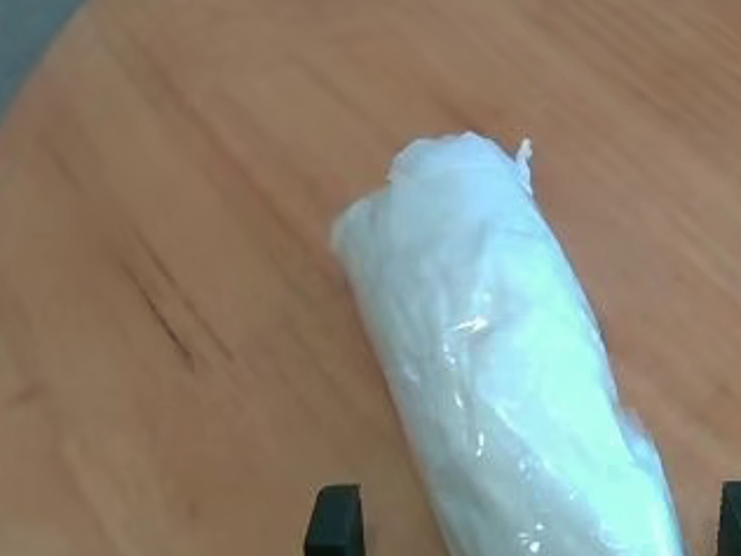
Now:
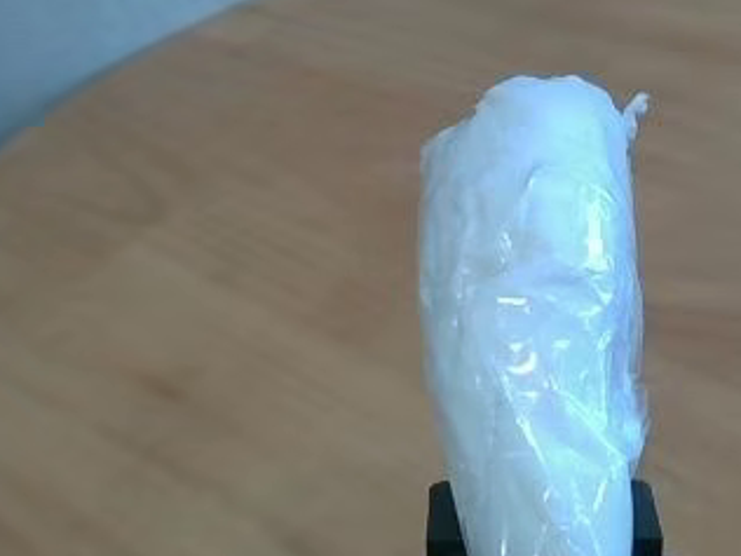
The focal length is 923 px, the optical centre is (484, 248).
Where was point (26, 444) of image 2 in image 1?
[315, 139]
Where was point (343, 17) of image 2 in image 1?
out of view
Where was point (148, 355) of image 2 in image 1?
[453, 82]
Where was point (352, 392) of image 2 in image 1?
[677, 184]
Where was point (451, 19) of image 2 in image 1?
out of view
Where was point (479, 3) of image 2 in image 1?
out of view
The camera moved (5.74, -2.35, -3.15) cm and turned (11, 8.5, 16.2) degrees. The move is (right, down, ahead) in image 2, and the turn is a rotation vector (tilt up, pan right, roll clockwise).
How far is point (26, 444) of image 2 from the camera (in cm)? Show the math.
In image 1: (315, 139)
Lens distortion: small
With the camera's turn undone = (315, 139) rotated by (-11, -8.5, -16.2) degrees = (170, 388)
Disparity in x = 170 - 26 = 144 px
Pixels from centre = 170 - 484 = -314 px
Depth = (focal length * move right - pixels from centre * move ahead) / disparity = (923 * 5.74 - (-314) * (-3.15)) / 144 = (5298.02 - 989.1) / 144 = 4308.92 / 144 = 29.9 cm
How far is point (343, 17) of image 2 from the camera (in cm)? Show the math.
In image 1: out of view, so can't triangulate
Depth by eye ≈ 46.6 cm
